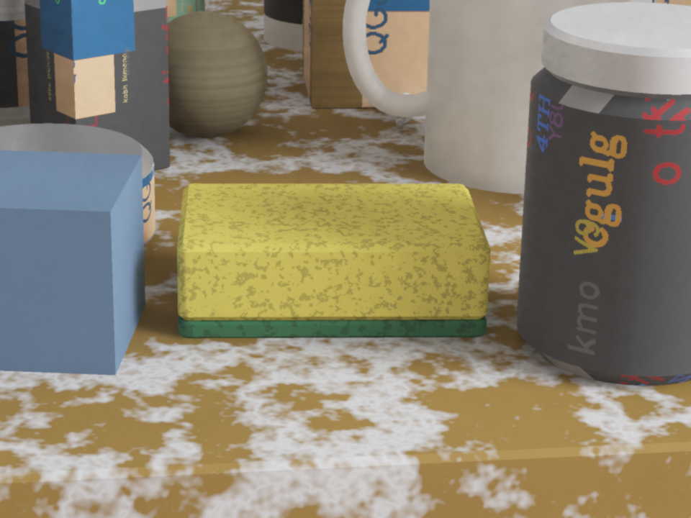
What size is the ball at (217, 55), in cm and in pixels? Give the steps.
Real span ≈ 5.4 cm
Edge pixels: (216, 12), (219, 135)
Span in the image = sqrt((219 - 216)^2 + (135 - 12)^2) = 123 px
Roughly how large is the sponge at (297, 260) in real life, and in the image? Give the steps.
Real span ≈ 10.1 cm
Edge pixels: (177, 260), (489, 260)
Span in the image = 489 - 177 = 312 px
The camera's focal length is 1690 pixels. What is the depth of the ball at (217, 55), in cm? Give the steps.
Distance from the camera = focal length * real span / span in the image = 1690 * 5.4 / 123 = 74.2 cm
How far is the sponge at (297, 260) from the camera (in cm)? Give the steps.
Distance from the camera = focal length * real span / span in the image = 1690 * 10.1 / 312 = 54.7 cm
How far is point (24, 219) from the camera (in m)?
0.512
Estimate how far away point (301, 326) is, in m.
0.557
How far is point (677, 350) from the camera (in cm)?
52.0
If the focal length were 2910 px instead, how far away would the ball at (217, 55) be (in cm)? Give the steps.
Distance from the camera = focal length * real span / span in the image = 2910 * 5.4 / 123 = 127.8 cm
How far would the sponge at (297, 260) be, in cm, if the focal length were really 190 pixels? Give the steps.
Distance from the camera = focal length * real span / span in the image = 190 * 10.1 / 312 = 6.2 cm
